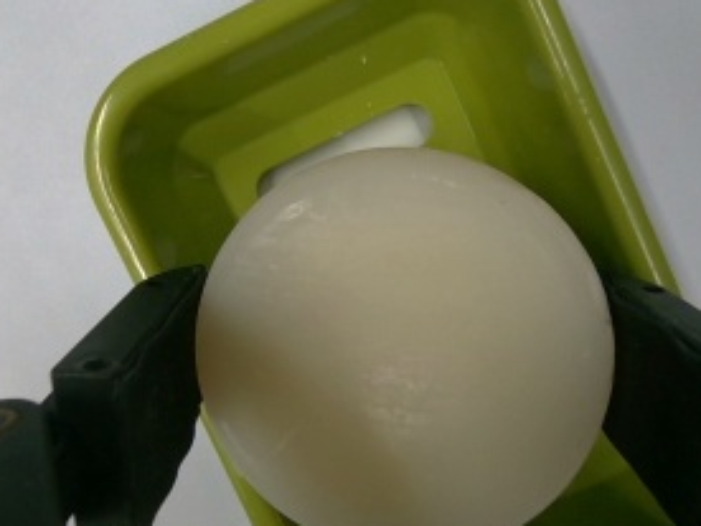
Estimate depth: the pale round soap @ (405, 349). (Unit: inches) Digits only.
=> 3.0
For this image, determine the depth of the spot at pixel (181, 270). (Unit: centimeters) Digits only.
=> 10.7
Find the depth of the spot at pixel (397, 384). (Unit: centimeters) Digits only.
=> 7.7
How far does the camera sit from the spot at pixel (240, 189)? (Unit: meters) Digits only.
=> 0.129
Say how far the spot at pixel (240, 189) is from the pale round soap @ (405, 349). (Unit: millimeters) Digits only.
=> 69
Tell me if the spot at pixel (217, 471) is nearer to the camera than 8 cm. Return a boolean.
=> False
